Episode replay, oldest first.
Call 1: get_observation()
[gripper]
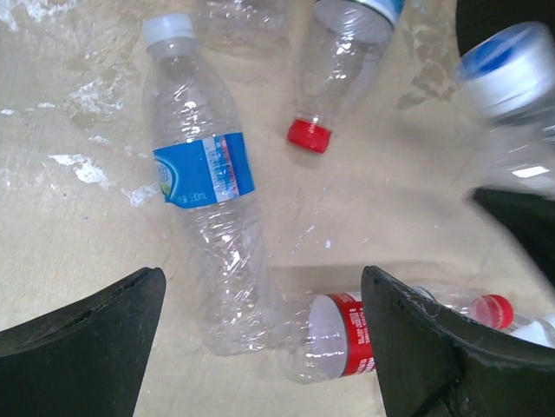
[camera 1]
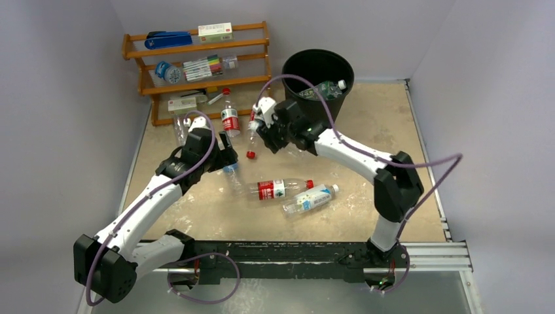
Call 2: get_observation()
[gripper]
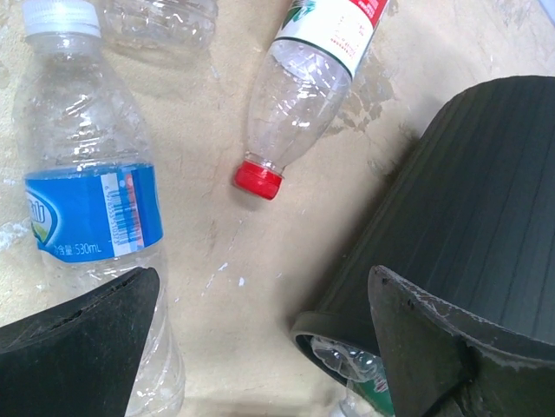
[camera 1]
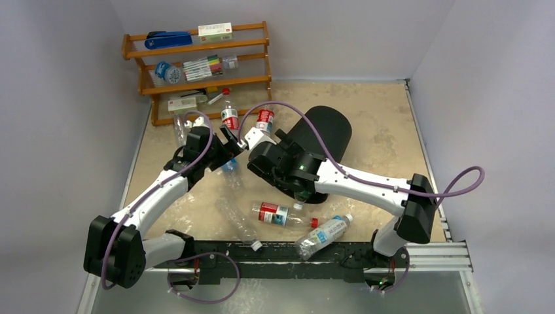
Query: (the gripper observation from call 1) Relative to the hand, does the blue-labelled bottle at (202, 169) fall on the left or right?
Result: Left
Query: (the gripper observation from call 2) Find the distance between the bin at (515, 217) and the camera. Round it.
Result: 24 centimeters
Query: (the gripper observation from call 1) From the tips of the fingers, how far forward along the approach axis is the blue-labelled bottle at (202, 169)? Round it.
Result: 8 centimeters
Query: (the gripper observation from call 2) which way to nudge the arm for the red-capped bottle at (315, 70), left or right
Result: Right
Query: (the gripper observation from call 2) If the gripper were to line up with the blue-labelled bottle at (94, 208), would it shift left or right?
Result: Left
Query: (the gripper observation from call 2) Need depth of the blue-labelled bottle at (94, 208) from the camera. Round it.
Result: 17 centimeters
